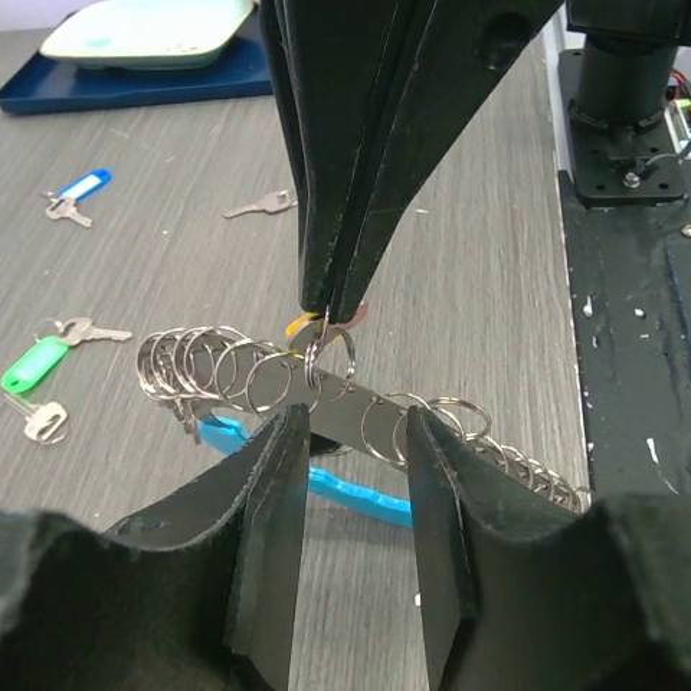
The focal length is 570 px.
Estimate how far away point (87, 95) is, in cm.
56.0
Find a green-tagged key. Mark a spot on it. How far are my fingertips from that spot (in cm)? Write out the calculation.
Where the fingertips would meet: at (357, 418), depth ≈ 14.9 cm
Green-tagged key: at (43, 356), depth ≈ 36.1 cm
Ahead = object depth − fingertip depth = 36.1 − 14.9 = 21.2 cm
Right of the fingertips ≈ -20.6 cm
Down from the fingertips ≈ -1.3 cm
Distance = √(ahead² + right² + down²) = √(21.2² + (-20.6)² + (-1.3)²) = 29.6 cm
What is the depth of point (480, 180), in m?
0.41
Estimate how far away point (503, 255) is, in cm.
36.8
